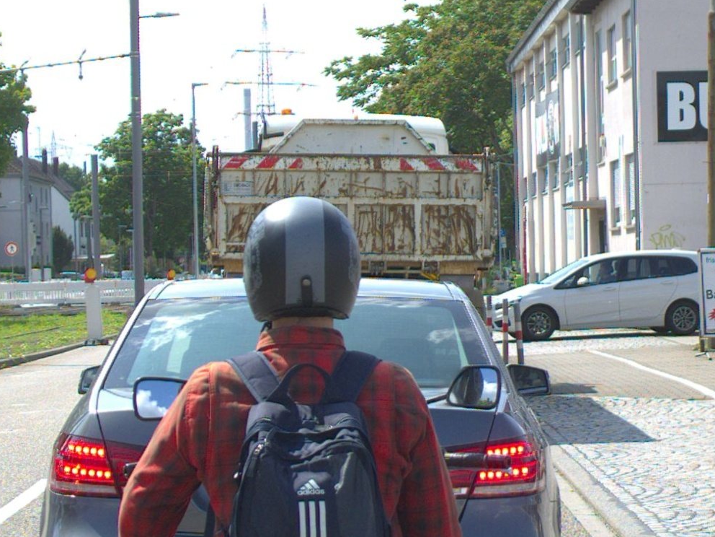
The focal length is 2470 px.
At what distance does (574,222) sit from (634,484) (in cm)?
5604

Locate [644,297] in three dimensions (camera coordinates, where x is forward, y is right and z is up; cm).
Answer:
(4621, 539, -53)

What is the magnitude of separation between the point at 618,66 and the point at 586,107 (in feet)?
28.9

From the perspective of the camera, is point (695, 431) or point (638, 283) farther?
point (638, 283)

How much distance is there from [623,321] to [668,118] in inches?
208

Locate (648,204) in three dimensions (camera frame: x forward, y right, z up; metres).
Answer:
(52.63, 6.20, 1.36)

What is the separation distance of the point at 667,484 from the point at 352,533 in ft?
39.7

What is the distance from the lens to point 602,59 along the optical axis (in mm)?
63701

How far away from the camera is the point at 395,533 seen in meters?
4.68

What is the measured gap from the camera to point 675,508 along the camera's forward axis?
15.0 m

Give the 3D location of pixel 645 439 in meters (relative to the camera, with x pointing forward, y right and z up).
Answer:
(20.51, 2.40, -1.41)

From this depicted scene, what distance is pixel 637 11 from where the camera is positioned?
178 feet

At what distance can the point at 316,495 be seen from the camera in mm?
4617

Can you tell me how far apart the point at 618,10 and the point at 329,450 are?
53980 mm

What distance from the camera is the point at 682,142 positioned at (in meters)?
49.5

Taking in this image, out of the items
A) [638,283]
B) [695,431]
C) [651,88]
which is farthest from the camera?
[651,88]

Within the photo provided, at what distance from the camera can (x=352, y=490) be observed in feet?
15.1

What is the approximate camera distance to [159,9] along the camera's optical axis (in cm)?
7026

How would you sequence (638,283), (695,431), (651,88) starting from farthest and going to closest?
(651,88)
(638,283)
(695,431)

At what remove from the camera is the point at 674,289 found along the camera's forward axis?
152 feet

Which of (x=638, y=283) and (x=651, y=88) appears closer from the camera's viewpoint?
(x=638, y=283)

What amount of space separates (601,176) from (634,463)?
4573 centimetres
